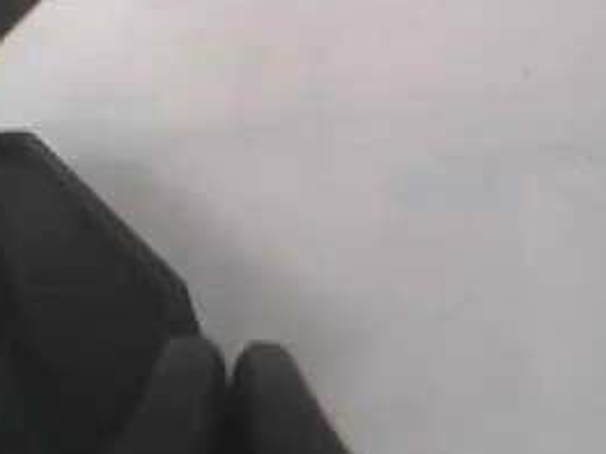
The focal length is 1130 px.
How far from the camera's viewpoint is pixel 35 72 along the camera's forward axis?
2.223 feet

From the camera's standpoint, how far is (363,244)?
0.450 m

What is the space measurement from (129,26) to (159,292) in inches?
12.15

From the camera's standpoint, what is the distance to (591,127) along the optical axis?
47.9 cm

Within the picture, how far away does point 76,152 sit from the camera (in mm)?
576

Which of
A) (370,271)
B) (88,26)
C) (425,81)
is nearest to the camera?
(370,271)

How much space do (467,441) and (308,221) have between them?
0.142m

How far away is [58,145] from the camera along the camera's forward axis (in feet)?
1.932

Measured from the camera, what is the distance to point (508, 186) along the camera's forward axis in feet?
1.504

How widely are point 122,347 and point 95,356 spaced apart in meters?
0.011

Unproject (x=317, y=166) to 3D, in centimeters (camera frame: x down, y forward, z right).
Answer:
(-2.7, 50.7, 0.7)

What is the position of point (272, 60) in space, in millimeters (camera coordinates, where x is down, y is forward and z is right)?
(-90, 609, -17)

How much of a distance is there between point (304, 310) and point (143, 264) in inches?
2.99

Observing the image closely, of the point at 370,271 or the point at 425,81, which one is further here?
the point at 425,81

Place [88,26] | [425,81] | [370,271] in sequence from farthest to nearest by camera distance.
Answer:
[88,26] → [425,81] → [370,271]

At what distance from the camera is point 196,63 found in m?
0.632

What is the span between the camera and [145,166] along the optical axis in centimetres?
54.6

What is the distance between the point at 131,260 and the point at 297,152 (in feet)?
0.328

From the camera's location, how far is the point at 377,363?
1.290 ft

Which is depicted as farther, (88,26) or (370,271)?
(88,26)

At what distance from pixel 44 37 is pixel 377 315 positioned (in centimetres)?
39.6

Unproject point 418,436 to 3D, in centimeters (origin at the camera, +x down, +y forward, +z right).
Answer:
(6.5, 36.2, 3.5)
